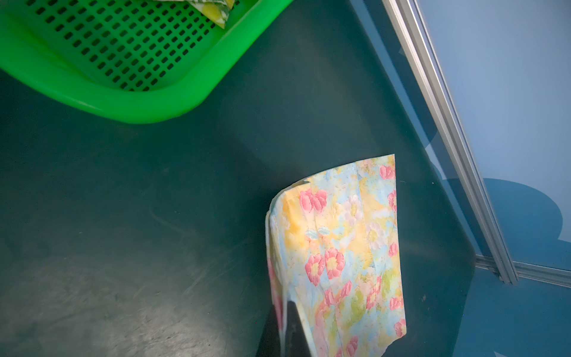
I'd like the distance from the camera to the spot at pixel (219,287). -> 0.239 meters
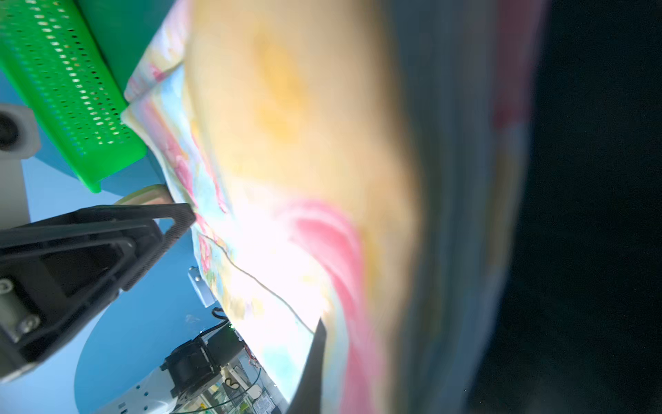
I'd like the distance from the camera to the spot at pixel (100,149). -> 0.374 meters
